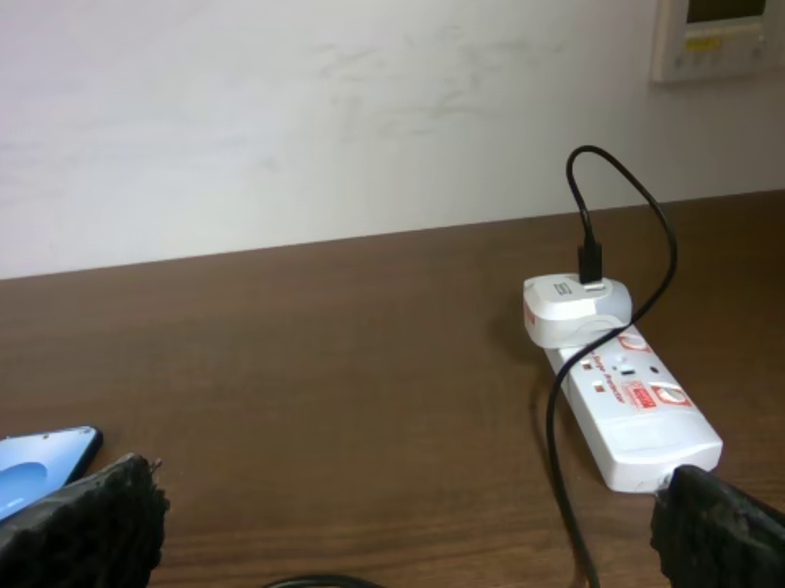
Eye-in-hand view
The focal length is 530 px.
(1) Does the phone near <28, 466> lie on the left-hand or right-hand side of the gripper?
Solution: Easy: left.
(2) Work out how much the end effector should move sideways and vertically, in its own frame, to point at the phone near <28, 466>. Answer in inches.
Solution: The gripper should go 9.7 in left and 6.6 in down.
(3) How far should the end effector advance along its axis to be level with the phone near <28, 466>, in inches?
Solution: That'd be 7.3 in.
